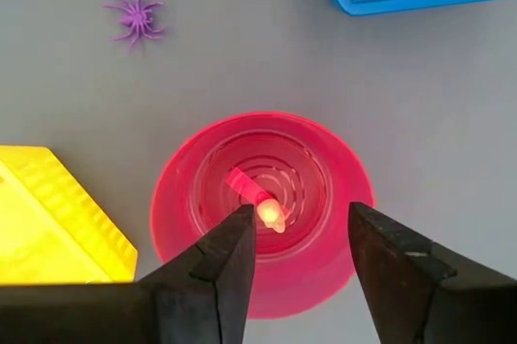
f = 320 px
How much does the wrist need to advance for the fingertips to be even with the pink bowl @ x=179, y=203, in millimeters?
73 mm
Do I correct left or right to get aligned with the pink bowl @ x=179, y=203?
left
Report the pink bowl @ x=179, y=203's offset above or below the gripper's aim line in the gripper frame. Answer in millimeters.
30 mm down
